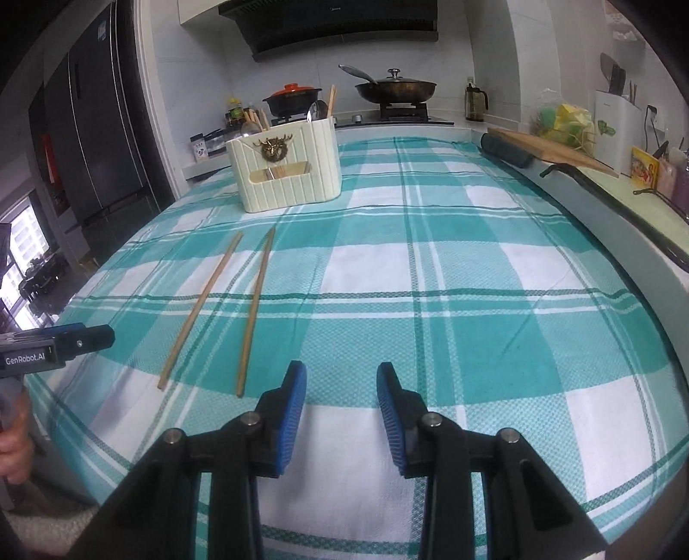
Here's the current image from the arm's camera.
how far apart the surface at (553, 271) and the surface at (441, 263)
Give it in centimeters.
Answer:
12.0
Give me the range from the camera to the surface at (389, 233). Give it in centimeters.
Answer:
28.1
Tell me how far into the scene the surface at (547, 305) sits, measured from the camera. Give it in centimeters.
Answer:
16.7
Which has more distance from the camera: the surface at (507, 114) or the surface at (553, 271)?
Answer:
surface at (507, 114)
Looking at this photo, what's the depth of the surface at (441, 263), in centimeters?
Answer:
22.6
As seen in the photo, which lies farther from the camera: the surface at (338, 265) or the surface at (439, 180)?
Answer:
surface at (439, 180)
